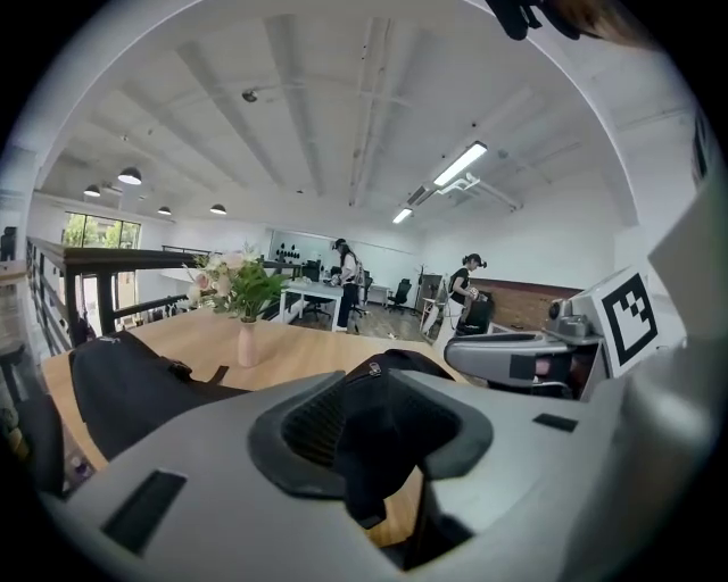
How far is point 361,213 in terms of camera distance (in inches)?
215.34

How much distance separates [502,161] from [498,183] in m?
0.585

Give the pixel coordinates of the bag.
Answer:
[125, 385]

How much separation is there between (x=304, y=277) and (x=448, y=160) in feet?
10.510

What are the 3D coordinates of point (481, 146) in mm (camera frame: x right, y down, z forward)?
(1390, -1707, 1436)

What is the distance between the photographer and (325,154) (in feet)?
10.255

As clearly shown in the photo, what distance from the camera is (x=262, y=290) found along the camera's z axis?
39.5 cm

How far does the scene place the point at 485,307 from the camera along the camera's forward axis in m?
2.848

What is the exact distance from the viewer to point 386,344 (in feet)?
2.497

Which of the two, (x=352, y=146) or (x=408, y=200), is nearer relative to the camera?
(x=352, y=146)

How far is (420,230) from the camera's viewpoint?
552.3 centimetres

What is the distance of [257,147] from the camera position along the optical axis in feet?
9.443

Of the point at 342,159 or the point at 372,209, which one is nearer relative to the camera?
the point at 342,159

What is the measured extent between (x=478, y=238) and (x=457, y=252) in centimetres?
68.3

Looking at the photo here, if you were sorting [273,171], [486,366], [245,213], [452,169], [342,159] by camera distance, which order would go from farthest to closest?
[245,213]
[273,171]
[342,159]
[452,169]
[486,366]

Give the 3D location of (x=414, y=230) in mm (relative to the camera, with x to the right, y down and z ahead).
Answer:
(1701, -2019, 5523)

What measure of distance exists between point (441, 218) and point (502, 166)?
2612mm

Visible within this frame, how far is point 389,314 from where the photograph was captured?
4.846 m
